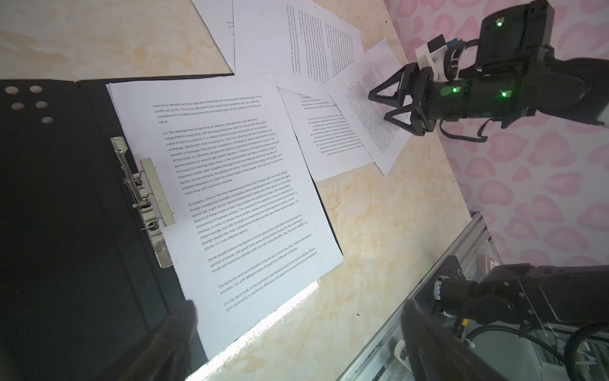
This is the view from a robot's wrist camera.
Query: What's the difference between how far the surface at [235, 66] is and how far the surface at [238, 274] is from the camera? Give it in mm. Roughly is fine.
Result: 58
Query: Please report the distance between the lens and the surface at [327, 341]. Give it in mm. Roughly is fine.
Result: 299
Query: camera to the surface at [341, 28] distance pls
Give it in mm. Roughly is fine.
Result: 469
